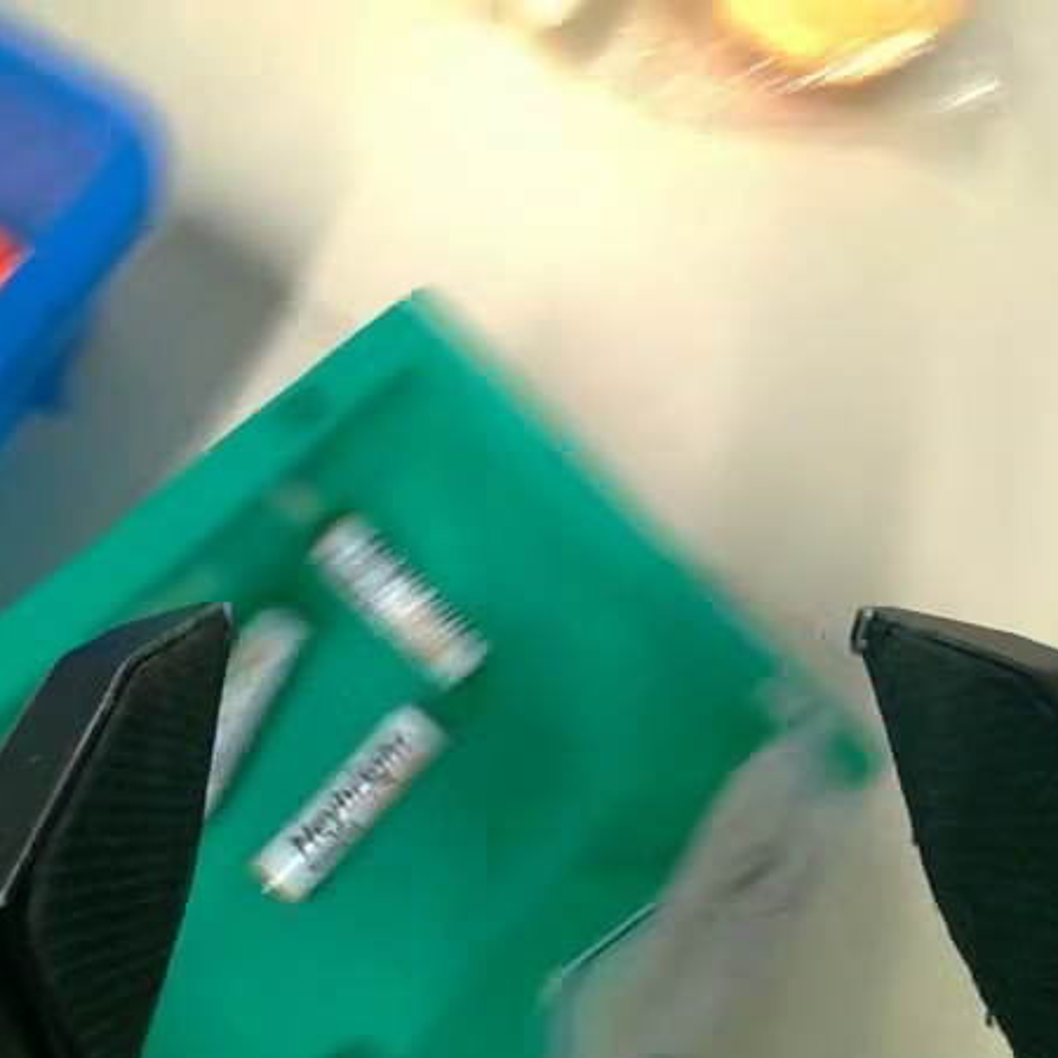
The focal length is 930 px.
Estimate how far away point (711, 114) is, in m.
0.315
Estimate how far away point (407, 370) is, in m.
0.180
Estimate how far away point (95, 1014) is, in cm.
6.4
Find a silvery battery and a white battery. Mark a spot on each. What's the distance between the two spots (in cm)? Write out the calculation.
Silvery battery: pixel (398, 751), depth ~ 21.5 cm
White battery: pixel (266, 647), depth ~ 21.2 cm
Difference across the image ~ 3.8 cm
Depth difference = 21.5 - 21.2 = 0.3 cm
Distance = sqrt(difference across the image**2 + depth difference**2) = sqrt(3.8**2 + 0.3**2) = 3.8 cm
